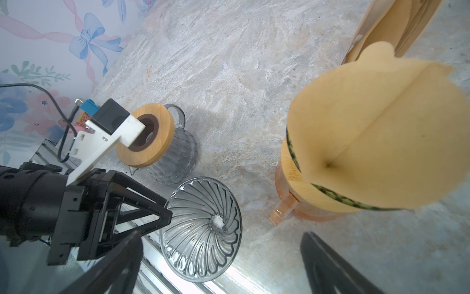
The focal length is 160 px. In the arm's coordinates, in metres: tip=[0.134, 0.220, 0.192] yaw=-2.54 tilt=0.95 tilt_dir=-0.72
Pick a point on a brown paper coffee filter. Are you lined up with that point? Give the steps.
Brown paper coffee filter: pixel (379, 119)
Spot straight below the gripper: (260, 233)
Offset right in the picture ≈ 0.118 m
Offset up in the picture ≈ 0.078 m
Picture right, in the arm's axes = (cos(yaw), sin(yaw)) = (cos(-2.54), sin(-2.54)) = (-0.824, -0.566)
Picture up, in the arm's axes = (-sin(yaw), cos(yaw)) = (0.566, -0.824)
Move = offset right · picture right + offset up · picture up = 0.118 · (-0.824, -0.566) + 0.078 · (0.566, -0.824) = (-0.053, -0.131) m
Target = tip + move = (0.134, 0.220) + (-0.053, -0.131) = (0.081, 0.089) m
Distance to move = √((-0.053)² + (-0.131)²) = 0.141 m
Lined up (within 0.02 m)? 0.141 ≥ 0.02, so no
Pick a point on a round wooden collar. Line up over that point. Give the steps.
Round wooden collar: pixel (149, 147)
Spot straight below the gripper: (260, 233)
Offset right in the picture ≈ -0.134 m
Offset up in the picture ≈ 0.107 m
Picture right, in the arm's axes = (cos(yaw), sin(yaw)) = (cos(-2.54), sin(-2.54)) = (-0.824, -0.566)
Picture up, in the arm's axes = (-sin(yaw), cos(yaw)) = (0.566, -0.824)
Move = offset right · picture right + offset up · picture up = -0.134 · (-0.824, -0.566) + 0.107 · (0.566, -0.824) = (0.171, -0.012) m
Target = tip + move = (0.134, 0.220) + (0.171, -0.012) = (0.305, 0.208) m
Distance to move = √(0.171² + (-0.012)²) = 0.171 m
Already lined up (within 0.02 m)? 0.171 ≥ 0.02, so no
